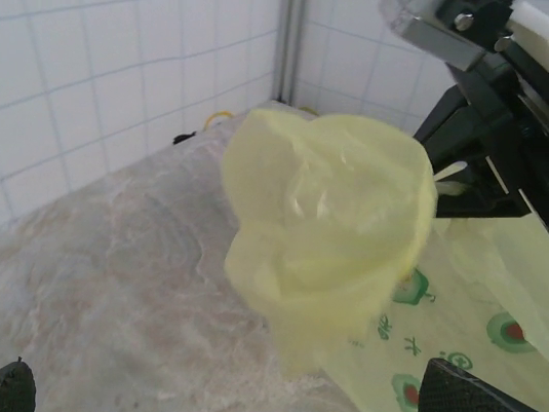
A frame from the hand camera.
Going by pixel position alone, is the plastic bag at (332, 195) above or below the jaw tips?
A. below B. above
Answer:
B.
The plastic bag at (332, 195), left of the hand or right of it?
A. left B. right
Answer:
B.
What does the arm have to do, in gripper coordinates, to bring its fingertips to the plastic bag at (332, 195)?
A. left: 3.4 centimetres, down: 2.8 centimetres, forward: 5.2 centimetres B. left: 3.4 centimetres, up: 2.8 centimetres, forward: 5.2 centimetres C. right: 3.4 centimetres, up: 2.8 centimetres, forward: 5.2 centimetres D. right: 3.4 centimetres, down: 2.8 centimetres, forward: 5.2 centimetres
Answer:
C.
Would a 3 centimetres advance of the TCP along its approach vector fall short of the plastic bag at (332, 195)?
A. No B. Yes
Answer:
B.
